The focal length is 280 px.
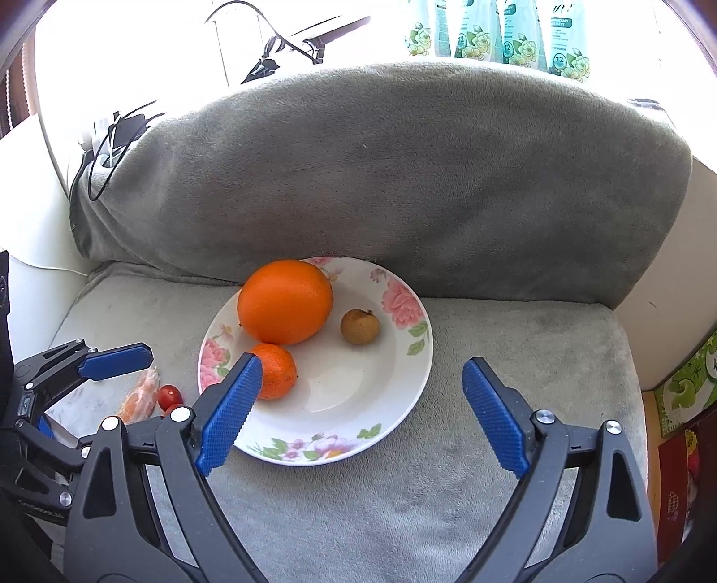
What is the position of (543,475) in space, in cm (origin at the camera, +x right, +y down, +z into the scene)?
(4.5, 4.7, 4.3)

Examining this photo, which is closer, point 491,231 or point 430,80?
point 430,80

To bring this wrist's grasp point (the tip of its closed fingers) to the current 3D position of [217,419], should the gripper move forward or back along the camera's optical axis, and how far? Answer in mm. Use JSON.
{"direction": "back", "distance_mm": 60}

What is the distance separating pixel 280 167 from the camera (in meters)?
0.180

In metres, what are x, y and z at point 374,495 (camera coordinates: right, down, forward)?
(0.009, 0.132, 0.135)

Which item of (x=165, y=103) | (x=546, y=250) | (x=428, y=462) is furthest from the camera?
(x=165, y=103)

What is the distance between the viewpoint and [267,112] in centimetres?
15.0

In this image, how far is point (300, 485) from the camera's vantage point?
143mm

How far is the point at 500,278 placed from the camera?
21.3 centimetres

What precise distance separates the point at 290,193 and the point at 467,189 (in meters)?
0.127

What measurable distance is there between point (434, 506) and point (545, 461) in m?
0.119

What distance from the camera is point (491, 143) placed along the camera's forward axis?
137 mm

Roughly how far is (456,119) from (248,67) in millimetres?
993

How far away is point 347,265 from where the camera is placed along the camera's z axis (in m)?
0.243

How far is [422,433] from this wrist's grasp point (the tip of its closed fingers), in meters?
0.083

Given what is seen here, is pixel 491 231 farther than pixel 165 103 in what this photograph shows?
No

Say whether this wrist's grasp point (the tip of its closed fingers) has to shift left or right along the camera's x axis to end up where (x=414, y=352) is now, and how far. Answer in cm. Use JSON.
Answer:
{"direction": "right", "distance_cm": 3.5}

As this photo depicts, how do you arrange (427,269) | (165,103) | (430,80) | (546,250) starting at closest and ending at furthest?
(430,80) < (546,250) < (427,269) < (165,103)

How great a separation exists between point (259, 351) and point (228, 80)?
1.015 meters

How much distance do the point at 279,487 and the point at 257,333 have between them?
115mm

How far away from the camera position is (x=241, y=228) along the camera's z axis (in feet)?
0.736

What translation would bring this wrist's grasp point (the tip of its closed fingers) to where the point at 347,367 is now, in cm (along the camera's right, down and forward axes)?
(-1.0, 2.7, 7.2)

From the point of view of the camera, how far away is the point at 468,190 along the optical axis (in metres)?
0.165

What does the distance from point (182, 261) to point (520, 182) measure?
34.8cm

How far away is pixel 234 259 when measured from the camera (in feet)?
0.854

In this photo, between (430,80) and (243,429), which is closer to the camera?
(430,80)

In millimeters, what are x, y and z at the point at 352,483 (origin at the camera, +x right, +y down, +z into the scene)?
(-5, 128, 143)
